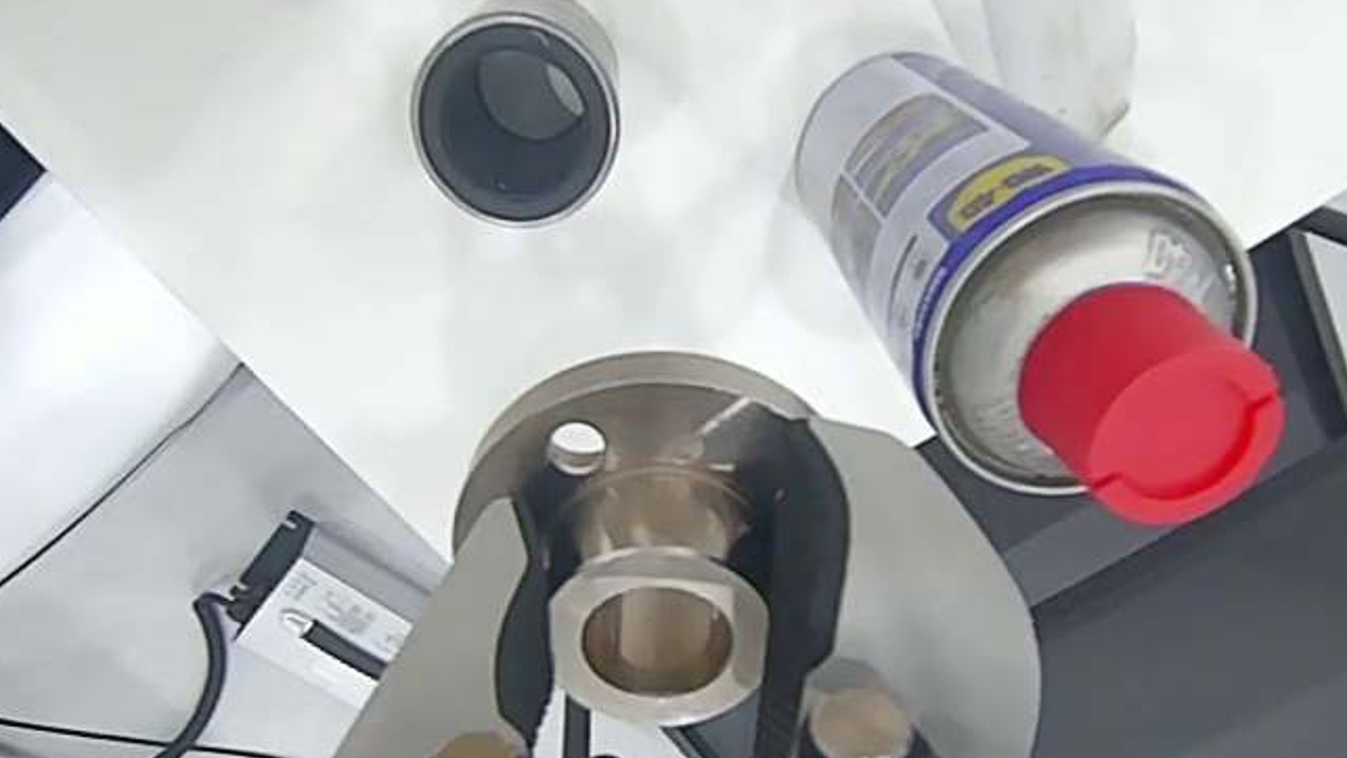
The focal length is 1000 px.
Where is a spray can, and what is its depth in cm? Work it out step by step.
Position in the image: (1063, 304)
Edges: (953, 453), (1109, 152)
Size in pixels = sqrt((1109 - 953)**2 + (453 - 152)**2) = 339 px
Actual size ~ 6.2 cm
Distance = focal length * actual size / size in pixels = 1000 * 6.2 / 339 = 18.3 cm
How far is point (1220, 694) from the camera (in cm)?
72.3
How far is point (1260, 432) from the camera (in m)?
0.159
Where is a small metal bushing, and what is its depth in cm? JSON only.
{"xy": [541, 105], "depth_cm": 31.0}
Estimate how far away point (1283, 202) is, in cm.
33.0
